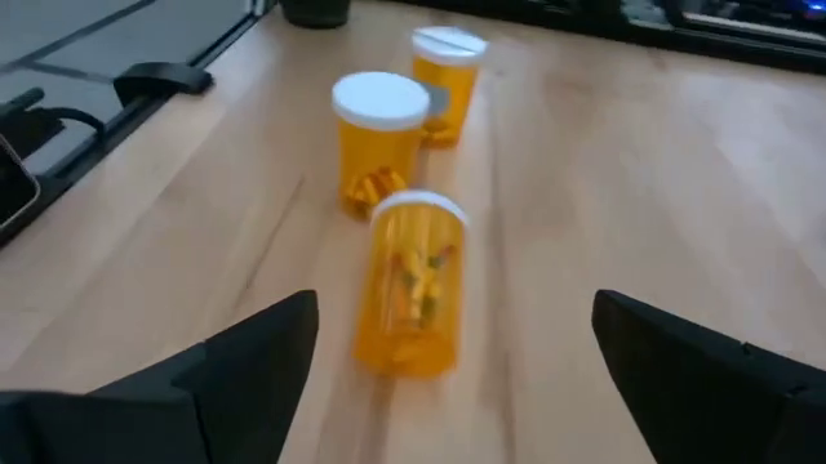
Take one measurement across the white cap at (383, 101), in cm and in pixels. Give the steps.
Physical size ≈ 4.4 cm
Edges: (333, 101), (429, 101)
Apparent size = 429 − 333 = 96 px
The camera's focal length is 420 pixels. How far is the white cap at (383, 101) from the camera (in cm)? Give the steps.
Depth = focal length × physical size ÷ apparent size = 420 × 4.4 ÷ 96 = 19.3 cm
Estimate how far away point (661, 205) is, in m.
0.272
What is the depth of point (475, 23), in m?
0.471
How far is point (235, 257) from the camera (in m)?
0.199
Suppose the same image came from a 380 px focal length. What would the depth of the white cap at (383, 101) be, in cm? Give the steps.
Depth = focal length × physical size ÷ apparent size = 380 × 4.4 ÷ 96 = 17.4 cm
